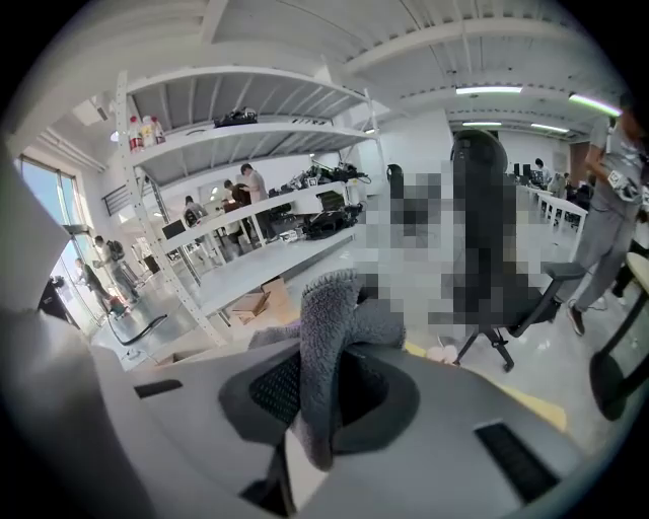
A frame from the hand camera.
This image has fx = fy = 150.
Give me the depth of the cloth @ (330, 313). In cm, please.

7.3 centimeters.

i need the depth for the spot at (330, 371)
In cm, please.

Its depth is about 7.6 centimeters.

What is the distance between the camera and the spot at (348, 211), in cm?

Somewhere near 157.6 centimeters.

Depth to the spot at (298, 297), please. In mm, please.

Maybe 1351 millimeters.

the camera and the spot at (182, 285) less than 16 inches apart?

No.

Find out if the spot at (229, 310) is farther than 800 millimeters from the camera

Yes.

